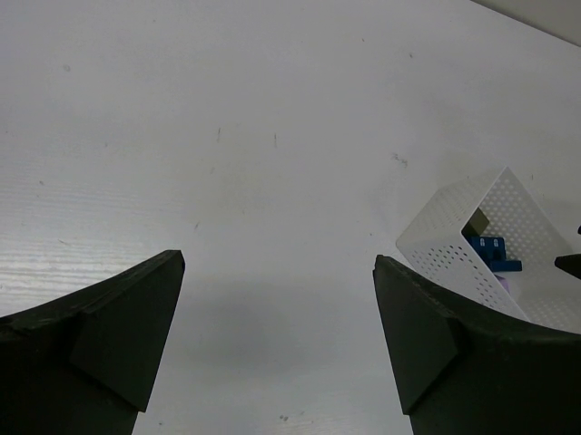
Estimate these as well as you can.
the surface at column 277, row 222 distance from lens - 38.9 cm
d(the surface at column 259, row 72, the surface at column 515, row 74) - 46.4 cm
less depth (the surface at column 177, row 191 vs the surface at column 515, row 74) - the surface at column 177, row 191
